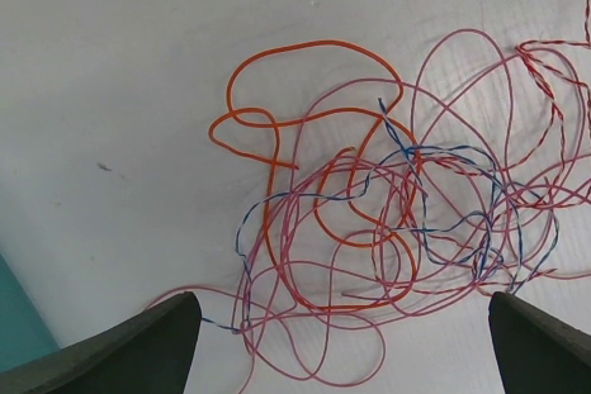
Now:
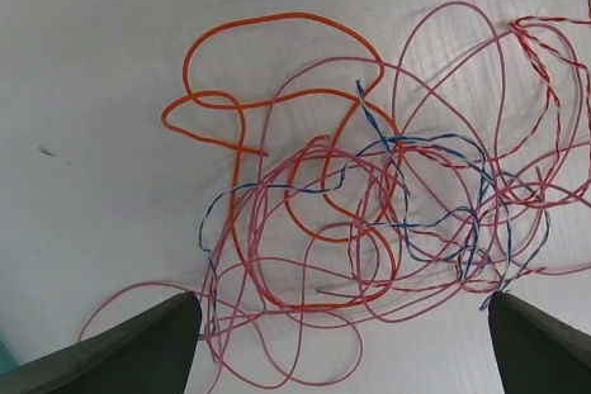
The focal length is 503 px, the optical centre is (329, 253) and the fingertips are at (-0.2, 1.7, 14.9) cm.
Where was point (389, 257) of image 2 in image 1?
[410, 261]
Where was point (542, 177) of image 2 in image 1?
[550, 186]
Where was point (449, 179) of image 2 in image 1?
[464, 188]
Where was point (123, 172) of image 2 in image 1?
[171, 184]
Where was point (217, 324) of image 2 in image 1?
[250, 326]
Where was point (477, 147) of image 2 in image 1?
[489, 158]
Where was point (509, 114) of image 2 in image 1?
[517, 129]
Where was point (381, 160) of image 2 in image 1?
[401, 169]
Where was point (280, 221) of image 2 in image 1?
[310, 228]
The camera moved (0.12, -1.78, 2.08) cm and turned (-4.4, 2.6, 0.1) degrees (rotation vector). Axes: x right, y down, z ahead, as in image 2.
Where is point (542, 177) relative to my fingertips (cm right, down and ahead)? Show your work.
In image 1: (550, 186)
Lens distortion: small
Corrected for the turn = (550, 186) rotated by (4.4, -2.6, -0.1) degrees = (526, 147)
Shift in y = 147 - 177 = -30 px
Pixels from centre = 147 - 253 = -106 px
Depth = (focal length * move down - pixels from centre * move ahead) / shift = (503 * (-1.78) - (-106) * 2.08) / (-30) = (-895.34 - (-220.48)) / (-30) = -674.86 / (-30) = 22.5 cm
Right of the camera ≈ 9.7 cm
Down from the camera ≈ -3.4 cm
From the fingertips = (right, down, depth) - fingertips = (9.7, -3.4, 22.5) - (-0.2, 1.7, 14.9) = (9.9, -5.1, 7.6) cm
Between the fingers? no
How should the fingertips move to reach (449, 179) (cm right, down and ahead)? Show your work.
In image 1: (464, 188)
Lens distortion: small
Corrected for the turn = (464, 188) rotated by (4.4, -2.6, -0.1) degrees = (441, 149)
Shift in y = 149 - 179 = -30 px
Pixels from centre = 149 - 253 = -104 px
Depth = (focal length * move down - pixels from centre * move ahead) / shift = (503 * (-1.78) - (-104) * 2.08) / (-30) = (-895.34 - (-216.32)) / (-30) = -679.02 / (-30) = 22.6 cm
Right of the camera = (x - centre x) * depth / focal length = (449 - 329) * 22.6 / 503 = 5.4 cm
Down from the camera = (y - centre y) * depth / focal length = (179 - 253) * 22.6 / 503 = -3.3 cm
From the fingertips = (right, down, depth) - fingertips = (5.4, -3.3, 22.6) - (-0.2, 1.7, 14.9) = (5.6, -5.0, 7.7) cm
Between the fingers? no
